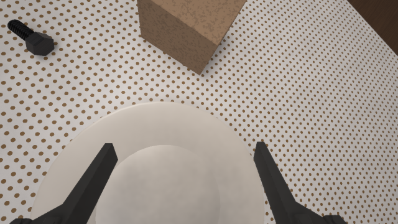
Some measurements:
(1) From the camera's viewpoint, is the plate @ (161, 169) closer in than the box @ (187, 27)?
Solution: no
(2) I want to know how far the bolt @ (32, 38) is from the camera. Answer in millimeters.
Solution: 208 millimeters
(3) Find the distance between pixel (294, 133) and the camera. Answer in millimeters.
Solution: 294 millimeters
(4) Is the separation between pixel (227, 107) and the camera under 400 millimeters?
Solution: yes
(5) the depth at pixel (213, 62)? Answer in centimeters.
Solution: 28.6 centimeters
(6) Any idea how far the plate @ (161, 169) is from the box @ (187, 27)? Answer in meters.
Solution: 0.174 meters
